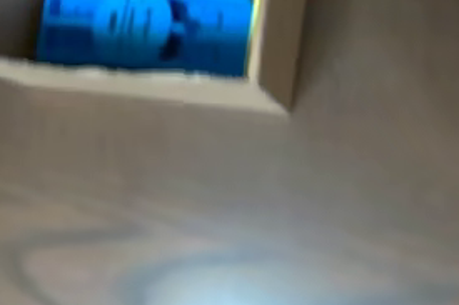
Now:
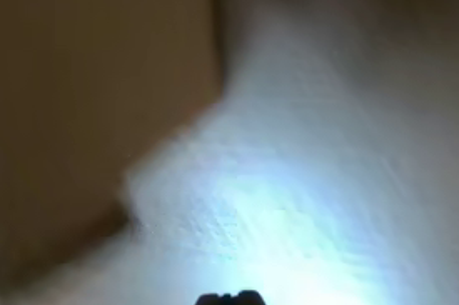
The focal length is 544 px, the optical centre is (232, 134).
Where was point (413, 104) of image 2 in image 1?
[364, 105]
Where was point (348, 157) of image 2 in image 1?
[333, 127]
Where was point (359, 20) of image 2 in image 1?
[345, 66]
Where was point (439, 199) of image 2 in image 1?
[373, 151]
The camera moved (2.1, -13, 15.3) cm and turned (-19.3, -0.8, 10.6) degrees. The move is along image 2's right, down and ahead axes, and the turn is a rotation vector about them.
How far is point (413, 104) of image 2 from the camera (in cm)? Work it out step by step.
Same point in image 1: (364, 105)
Lens distortion: small
With the camera's turn undone = (364, 105) rotated by (19.3, 0.8, -10.6) degrees = (358, -117)
Disparity in y = -117 - 104 = -221 px
Pixels from centre = -117 - 134 = -251 px
Depth = (focal length × move down - pixels from centre × move ahead) / disparity = (544 × (-13) - (-251) × 15.3) / (-221) = (-7072 - (-3840.3)) / (-221) = -3231.7 / (-221) = 14.6 cm
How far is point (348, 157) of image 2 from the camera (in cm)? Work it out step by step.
Same point in image 1: (333, 127)
Lens distortion: small
With the camera's turn undone = (333, 127) rotated by (19.3, 0.8, -10.6) degrees = (327, -85)
Disparity in y = -85 - 157 = -242 px
Pixels from centre = -85 - 134 = -219 px
Depth = (focal length × move down - pixels from centre × move ahead) / disparity = (544 × (-13) - (-219) × 15.3) / (-242) = (-7072 - (-3350.7)) / (-242) = -3721.3 / (-242) = 15.4 cm
